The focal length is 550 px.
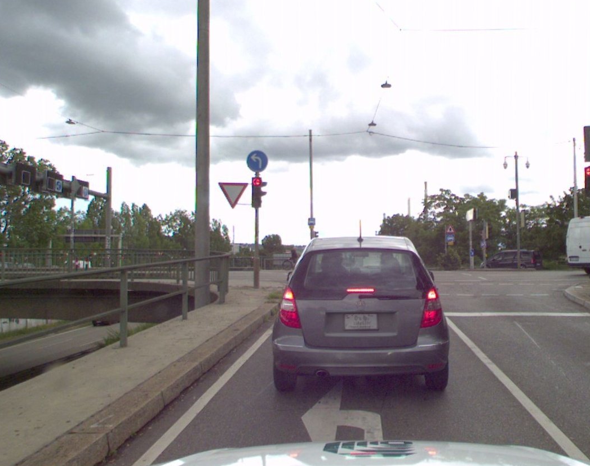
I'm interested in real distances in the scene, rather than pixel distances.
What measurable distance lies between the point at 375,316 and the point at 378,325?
11cm

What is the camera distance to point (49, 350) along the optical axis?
4843cm

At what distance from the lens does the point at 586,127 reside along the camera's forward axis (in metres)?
14.5

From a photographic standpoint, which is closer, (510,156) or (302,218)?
(510,156)

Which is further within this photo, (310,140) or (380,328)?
(310,140)

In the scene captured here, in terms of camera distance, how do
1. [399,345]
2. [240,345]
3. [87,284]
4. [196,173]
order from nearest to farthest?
[399,345], [240,345], [196,173], [87,284]

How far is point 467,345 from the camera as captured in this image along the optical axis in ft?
24.2

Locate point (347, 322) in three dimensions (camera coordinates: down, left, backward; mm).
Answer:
(829, -528, -5130)

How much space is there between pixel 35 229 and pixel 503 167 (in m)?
72.3

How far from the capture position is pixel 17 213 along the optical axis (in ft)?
278

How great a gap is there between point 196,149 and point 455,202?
62298 mm

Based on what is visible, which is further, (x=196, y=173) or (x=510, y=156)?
(x=510, y=156)

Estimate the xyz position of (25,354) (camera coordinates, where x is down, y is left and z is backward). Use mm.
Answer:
(9650, 21117, -46872)

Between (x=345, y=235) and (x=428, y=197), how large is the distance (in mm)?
71943

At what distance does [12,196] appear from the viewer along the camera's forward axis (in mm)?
79873

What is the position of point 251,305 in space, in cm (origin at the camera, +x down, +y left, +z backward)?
(149, 82, -1159)

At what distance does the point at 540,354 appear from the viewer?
22.5 feet

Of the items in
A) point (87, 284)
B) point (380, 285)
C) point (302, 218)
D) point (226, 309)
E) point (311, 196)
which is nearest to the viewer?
point (380, 285)

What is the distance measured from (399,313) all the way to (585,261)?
21164 millimetres

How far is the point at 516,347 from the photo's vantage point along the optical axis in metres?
7.33

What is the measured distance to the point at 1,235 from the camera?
79191 millimetres

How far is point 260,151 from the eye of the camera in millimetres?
15770

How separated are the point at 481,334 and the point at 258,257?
3401cm
